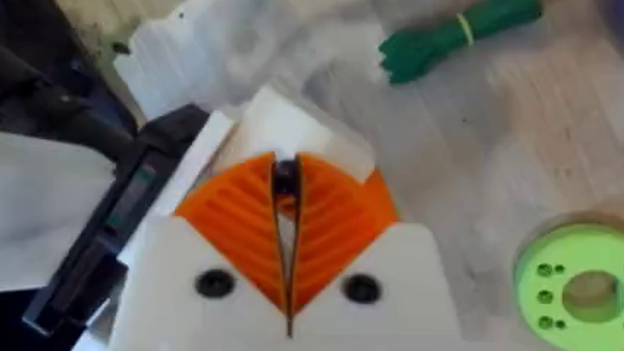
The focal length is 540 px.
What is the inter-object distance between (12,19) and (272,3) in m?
0.195

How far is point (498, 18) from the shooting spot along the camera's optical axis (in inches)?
12.55

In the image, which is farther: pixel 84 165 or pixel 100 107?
pixel 100 107

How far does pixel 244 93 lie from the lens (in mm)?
379

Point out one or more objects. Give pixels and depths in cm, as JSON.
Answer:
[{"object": "vegetable", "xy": [460, 22], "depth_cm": 32.4}]

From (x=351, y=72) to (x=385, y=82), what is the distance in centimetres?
2.4

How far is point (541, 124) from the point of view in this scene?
0.354 metres

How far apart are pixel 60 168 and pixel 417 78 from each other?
0.805 feet

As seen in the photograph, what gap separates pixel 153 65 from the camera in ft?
1.259

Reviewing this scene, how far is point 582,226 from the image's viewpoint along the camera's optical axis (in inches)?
14.18

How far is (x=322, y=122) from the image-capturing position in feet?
0.656

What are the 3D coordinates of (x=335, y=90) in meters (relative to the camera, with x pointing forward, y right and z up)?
(0.368, 0.016, 0.059)

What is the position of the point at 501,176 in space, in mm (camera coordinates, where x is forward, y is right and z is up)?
(367, 125, -1)

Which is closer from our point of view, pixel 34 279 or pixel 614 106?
pixel 34 279

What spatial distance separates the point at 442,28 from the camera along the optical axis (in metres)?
0.327

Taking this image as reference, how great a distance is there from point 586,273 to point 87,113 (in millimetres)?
329

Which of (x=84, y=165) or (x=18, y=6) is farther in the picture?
(x=18, y=6)

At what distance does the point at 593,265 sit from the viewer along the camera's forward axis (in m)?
0.354
